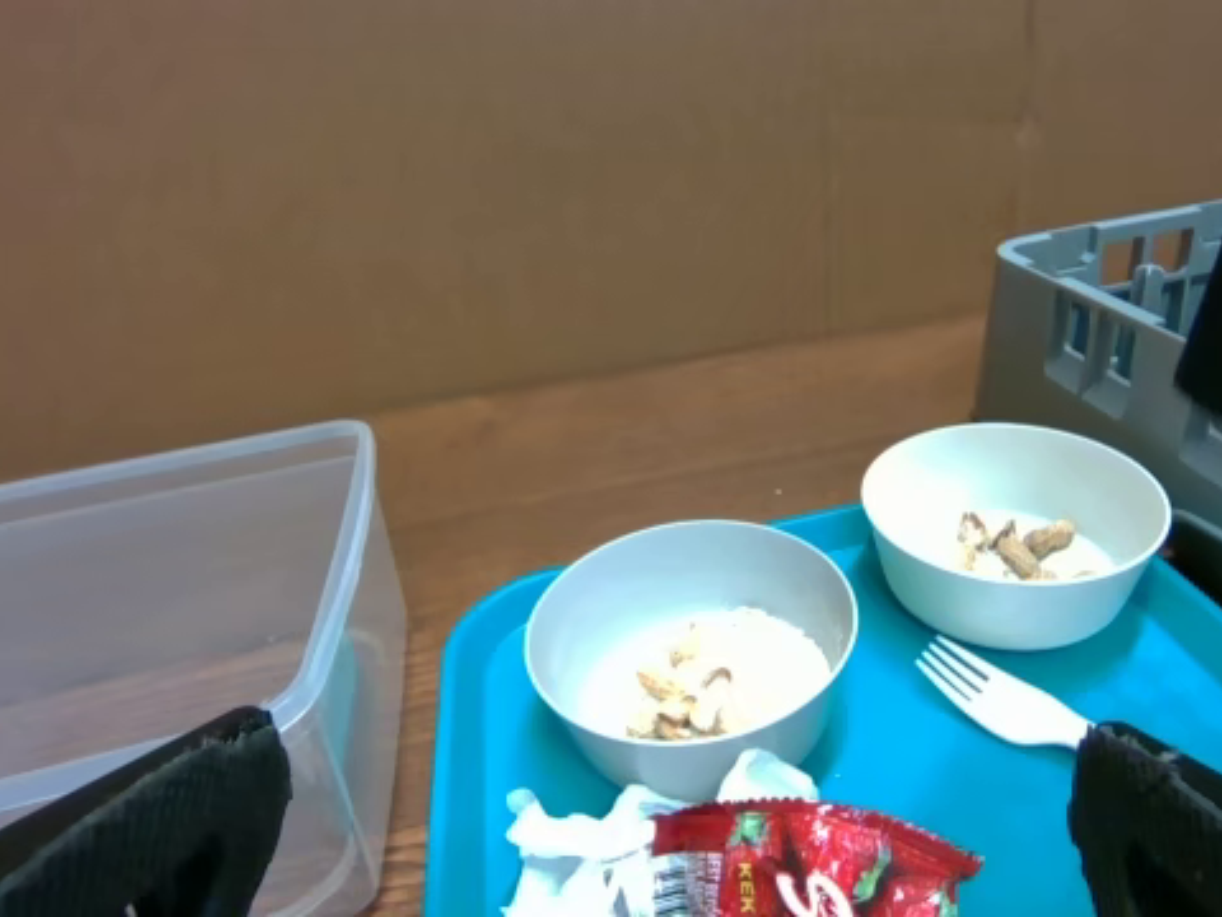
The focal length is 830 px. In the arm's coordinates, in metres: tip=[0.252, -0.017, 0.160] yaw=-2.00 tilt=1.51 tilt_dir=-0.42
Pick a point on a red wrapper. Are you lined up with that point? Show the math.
Red wrapper: pixel (777, 857)
Where the gripper would land if lowered vertically: below the picture
Error right in the picture ~ 0.013 m
Error up in the picture ~ 0.055 m
Picture right, in the arm's axes = (cos(yaw), sin(yaw)) = (cos(-2.00), sin(-2.00)) = (-0.416, -0.909)
Picture up, in the arm's axes = (-sin(yaw), cos(yaw)) = (0.909, -0.416)
Move = error right * picture right + error up * picture up = 0.013 * (-0.416, -0.909) + 0.055 * (0.909, -0.416) = (0.045, -0.035) m
New position = tip + move = (0.252, -0.017) + (0.045, -0.035) = (0.297, -0.052) m
Length of the move = sqrt(0.045**2 + (-0.035)**2) = 0.057 m
Lined up (within 0.02 m)? 0.057 >= 0.02, so no
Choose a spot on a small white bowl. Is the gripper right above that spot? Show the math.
Small white bowl: pixel (999, 469)
Where the gripper would land if lowered vertically: below the picture
Error right in the picture ~ 0.139 m
Error up in the picture ~ 0.278 m
Picture right, in the arm's axes = (cos(yaw), sin(yaw)) = (cos(-2.00), sin(-2.00)) = (-0.416, -0.909)
Picture up, in the arm's axes = (-sin(yaw), cos(yaw)) = (0.909, -0.416)
Move = error right * picture right + error up * picture up = 0.139 * (-0.416, -0.909) + 0.278 * (0.909, -0.416) = (0.195, -0.242) m
New position = tip + move = (0.252, -0.017) + (0.195, -0.242) = (0.447, -0.259) m
Length of the move = sqrt(0.195**2 + (-0.242)**2) = 0.311 m
Lined up (within 0.02 m)? 0.311 >= 0.02, so no
